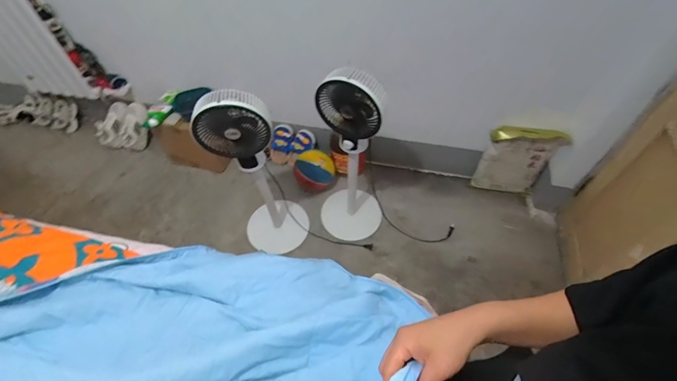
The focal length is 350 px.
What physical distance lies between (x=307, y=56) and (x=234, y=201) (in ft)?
2.517

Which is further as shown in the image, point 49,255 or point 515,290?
point 515,290

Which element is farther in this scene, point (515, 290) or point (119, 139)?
point (119, 139)

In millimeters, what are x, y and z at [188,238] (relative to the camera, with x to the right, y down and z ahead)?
(-712, 228, 1651)

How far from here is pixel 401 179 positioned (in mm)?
1888

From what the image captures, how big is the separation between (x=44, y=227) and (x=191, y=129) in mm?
571

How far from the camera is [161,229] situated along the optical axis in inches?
67.16

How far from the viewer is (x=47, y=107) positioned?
2082 mm

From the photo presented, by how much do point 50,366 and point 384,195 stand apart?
1.355m

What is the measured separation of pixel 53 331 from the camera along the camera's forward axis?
0.868m

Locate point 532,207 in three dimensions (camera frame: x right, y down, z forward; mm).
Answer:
(977, 84, 1746)

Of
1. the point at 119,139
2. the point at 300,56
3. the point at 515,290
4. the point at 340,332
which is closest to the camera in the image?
the point at 340,332

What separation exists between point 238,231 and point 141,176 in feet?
2.407

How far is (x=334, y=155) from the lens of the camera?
1738 millimetres

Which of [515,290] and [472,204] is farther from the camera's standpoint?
[472,204]

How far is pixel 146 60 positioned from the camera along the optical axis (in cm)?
177.7

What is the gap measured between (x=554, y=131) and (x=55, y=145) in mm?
2652

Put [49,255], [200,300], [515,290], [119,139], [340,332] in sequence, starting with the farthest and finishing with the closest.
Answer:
[119,139], [515,290], [49,255], [200,300], [340,332]

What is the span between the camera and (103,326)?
2.823 ft

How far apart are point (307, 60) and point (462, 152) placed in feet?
2.972

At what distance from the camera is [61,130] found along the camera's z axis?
2129mm

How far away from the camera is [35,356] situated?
0.818m

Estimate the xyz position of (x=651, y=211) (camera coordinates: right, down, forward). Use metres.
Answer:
(0.947, 0.064, 1.053)
